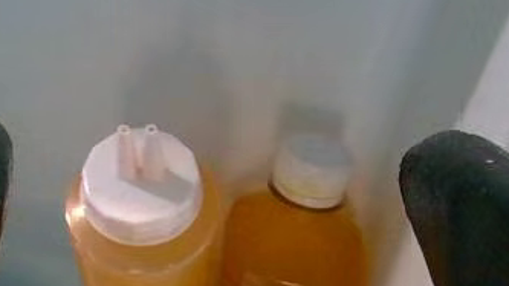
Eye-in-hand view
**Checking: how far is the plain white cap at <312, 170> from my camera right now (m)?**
0.220 metres

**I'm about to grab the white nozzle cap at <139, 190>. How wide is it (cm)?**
4.0 centimetres

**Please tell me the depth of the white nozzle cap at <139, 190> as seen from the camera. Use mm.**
204 millimetres

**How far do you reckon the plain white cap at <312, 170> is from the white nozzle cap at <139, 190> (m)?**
0.064 metres

